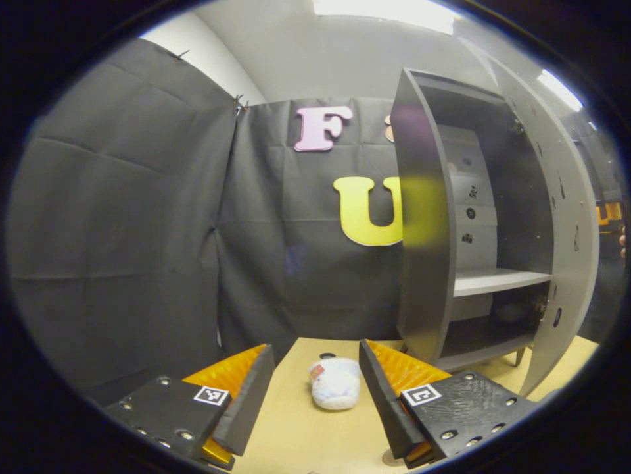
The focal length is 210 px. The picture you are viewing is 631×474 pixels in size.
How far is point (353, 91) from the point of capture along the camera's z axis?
215.8cm

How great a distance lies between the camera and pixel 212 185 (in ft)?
2.90

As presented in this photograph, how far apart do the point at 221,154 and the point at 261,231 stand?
1.708ft

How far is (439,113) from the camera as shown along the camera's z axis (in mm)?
546

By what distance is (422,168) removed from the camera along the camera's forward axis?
443 millimetres

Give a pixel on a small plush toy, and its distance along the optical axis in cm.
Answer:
(336, 382), 37.4 cm

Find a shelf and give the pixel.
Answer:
(498,281)

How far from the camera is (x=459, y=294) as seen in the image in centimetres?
32.8

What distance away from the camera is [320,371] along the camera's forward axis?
424 mm

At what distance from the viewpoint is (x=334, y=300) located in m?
0.85

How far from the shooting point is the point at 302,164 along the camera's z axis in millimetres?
946

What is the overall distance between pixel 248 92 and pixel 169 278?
2507mm

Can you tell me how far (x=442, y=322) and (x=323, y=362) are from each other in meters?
0.32

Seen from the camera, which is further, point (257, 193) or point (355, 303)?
point (257, 193)

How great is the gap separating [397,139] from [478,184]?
382 millimetres

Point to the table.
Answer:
(305, 428)

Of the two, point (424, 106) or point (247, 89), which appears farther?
point (247, 89)

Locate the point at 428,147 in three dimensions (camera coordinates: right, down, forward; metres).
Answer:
(0.257, -0.232, 0.386)

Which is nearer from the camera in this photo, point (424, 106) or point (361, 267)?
point (424, 106)

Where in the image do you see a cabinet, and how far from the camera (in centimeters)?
(475, 217), 60.2 centimeters

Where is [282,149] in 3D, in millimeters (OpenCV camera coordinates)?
(-166, -503, 966)
